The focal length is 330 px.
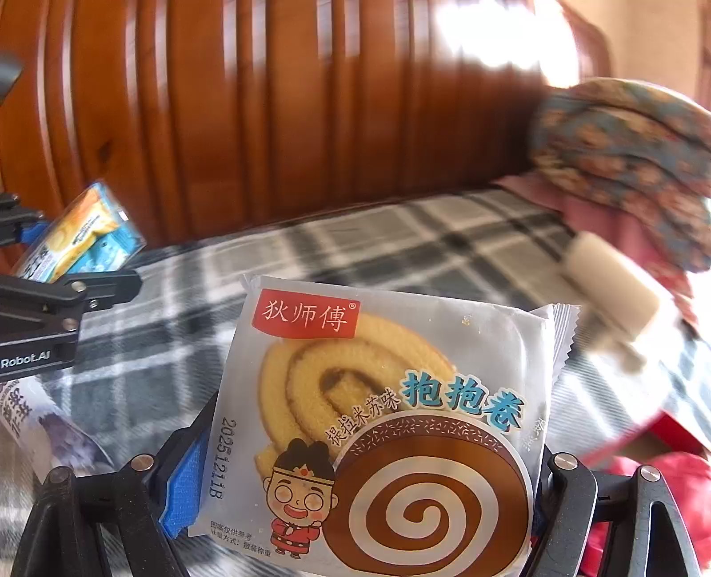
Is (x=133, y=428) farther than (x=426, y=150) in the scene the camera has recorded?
No

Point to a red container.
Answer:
(667, 439)

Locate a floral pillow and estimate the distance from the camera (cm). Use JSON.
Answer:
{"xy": [622, 147], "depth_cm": 33.5}

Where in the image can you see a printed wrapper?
[26, 412]

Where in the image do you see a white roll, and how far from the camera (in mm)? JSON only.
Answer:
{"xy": [613, 284], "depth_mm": 299}

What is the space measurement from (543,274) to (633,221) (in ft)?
0.78

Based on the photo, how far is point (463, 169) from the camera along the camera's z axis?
21.12 inches

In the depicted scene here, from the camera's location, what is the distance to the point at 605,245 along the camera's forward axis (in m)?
0.32

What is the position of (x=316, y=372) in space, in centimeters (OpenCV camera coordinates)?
(-0.9, 1.6, 7.1)

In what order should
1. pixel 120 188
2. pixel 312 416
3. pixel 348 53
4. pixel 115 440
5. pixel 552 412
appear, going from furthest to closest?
pixel 348 53, pixel 120 188, pixel 552 412, pixel 115 440, pixel 312 416

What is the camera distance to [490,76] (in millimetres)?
450

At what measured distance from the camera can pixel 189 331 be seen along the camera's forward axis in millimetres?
271

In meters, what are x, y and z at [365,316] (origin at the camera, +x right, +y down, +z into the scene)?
(0.002, 0.004, 0.075)

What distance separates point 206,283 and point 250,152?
0.542 ft

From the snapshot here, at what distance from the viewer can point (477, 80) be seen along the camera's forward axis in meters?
0.44

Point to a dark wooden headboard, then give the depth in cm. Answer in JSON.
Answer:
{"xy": [266, 111], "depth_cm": 33.6}

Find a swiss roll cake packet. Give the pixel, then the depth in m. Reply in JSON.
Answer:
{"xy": [381, 412], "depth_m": 0.066}

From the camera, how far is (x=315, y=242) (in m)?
0.37

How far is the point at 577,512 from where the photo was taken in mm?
42

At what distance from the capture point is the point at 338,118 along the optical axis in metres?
0.38

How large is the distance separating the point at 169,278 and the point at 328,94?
0.29m

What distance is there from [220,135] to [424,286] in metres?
0.28
